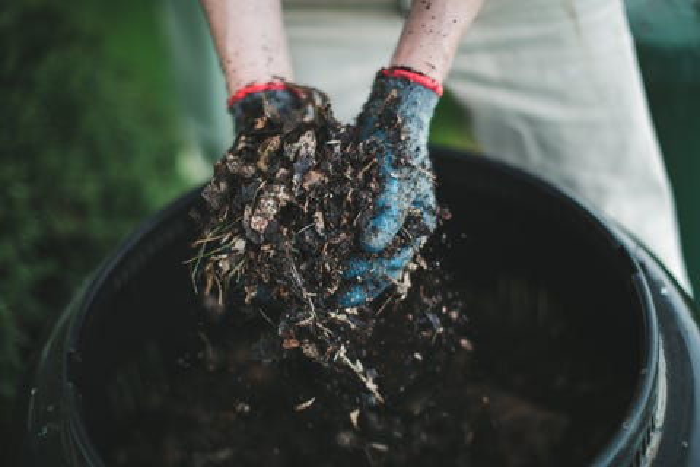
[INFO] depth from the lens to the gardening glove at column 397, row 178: 0.91 meters
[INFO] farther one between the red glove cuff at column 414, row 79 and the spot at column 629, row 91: The spot at column 629, row 91
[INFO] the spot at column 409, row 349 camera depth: 1.02 meters
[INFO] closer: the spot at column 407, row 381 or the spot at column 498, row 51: The spot at column 407, row 381
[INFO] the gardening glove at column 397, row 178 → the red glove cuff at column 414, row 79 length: 0.12 meters
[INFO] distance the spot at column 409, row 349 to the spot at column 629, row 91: 0.44 meters
